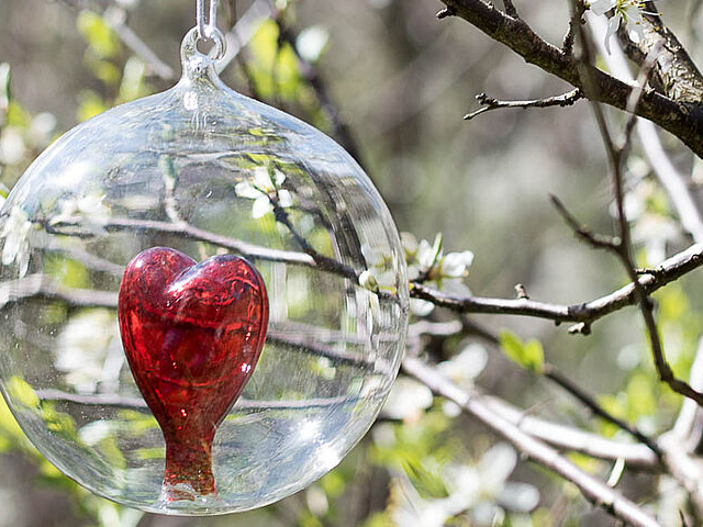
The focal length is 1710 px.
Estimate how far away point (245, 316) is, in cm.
34.7
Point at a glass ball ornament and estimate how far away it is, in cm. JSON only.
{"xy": [193, 301], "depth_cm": 34.3}
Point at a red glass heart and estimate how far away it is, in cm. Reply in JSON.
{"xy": [190, 349], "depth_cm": 34.4}
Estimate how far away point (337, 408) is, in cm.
35.8
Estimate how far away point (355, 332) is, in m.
0.36
